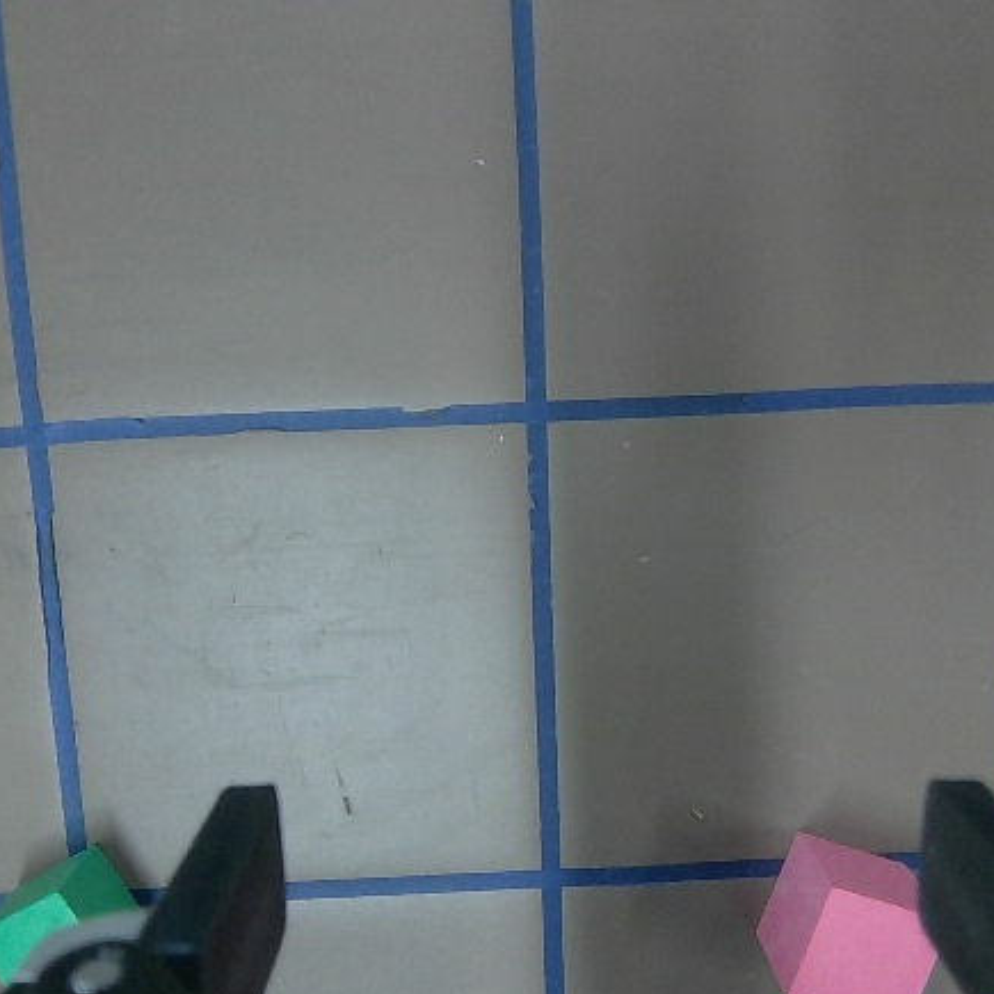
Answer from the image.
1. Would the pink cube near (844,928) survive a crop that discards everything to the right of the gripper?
No.
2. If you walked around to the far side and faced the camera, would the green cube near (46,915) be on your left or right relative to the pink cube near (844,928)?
Right.
